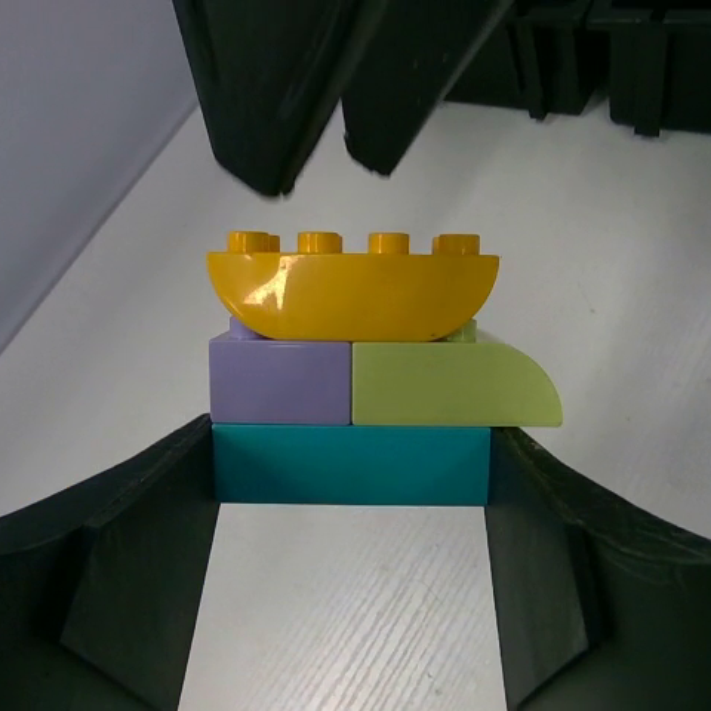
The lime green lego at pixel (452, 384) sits 5.0 inches from the camera.
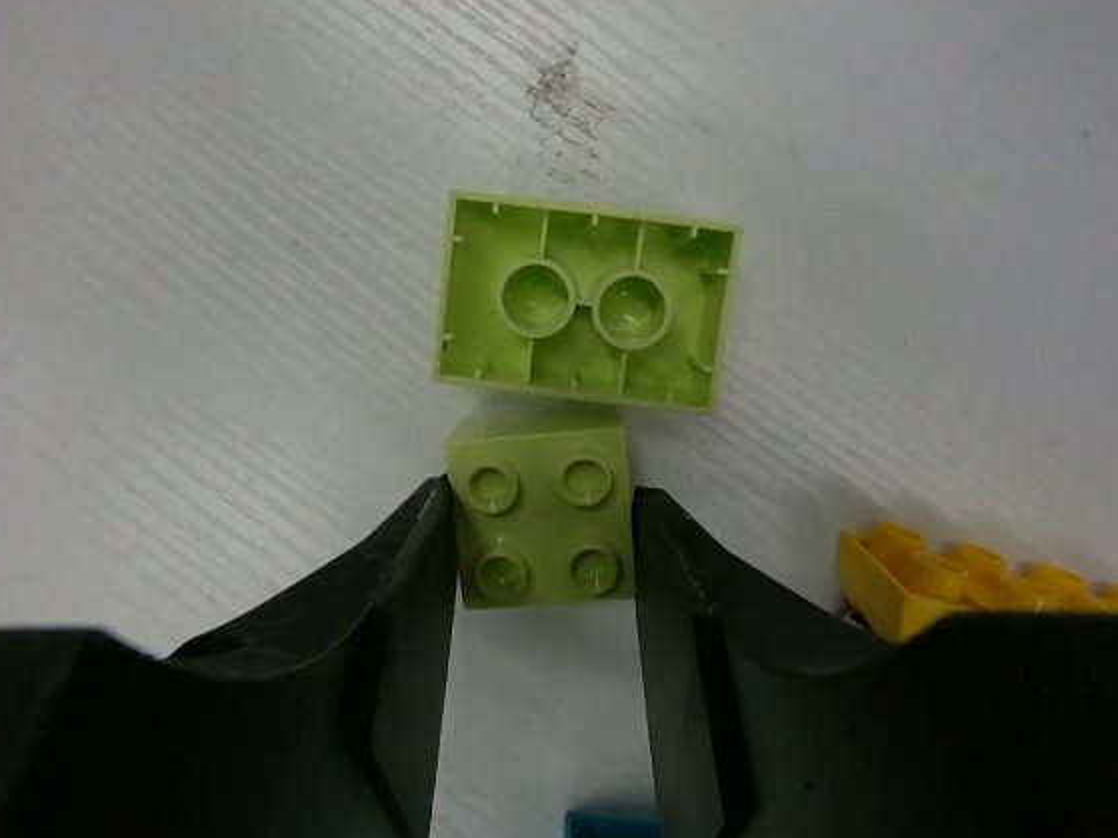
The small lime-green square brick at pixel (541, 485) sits 5.4 inches from the camera.
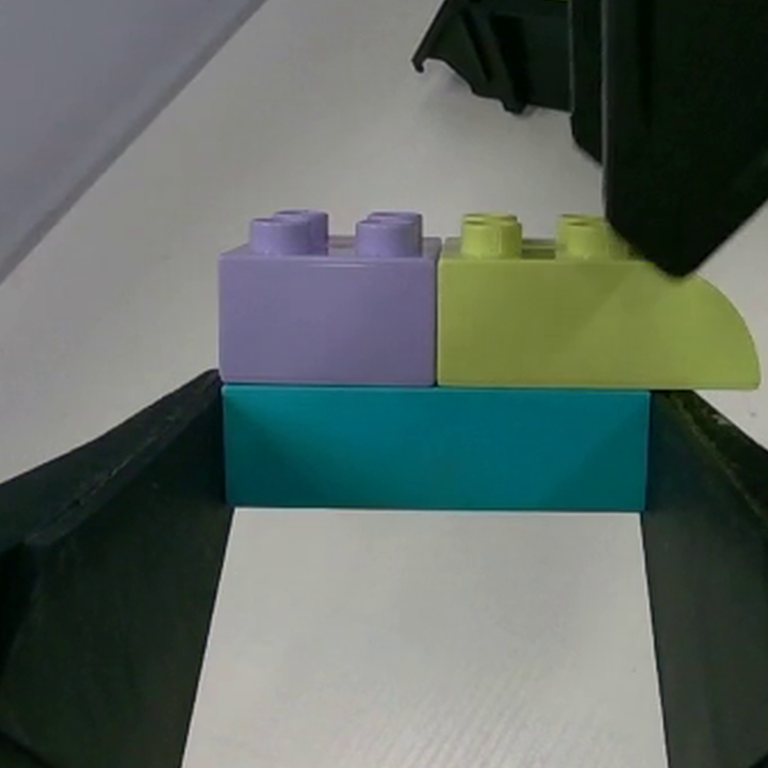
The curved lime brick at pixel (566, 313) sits 5.0 inches from the camera.
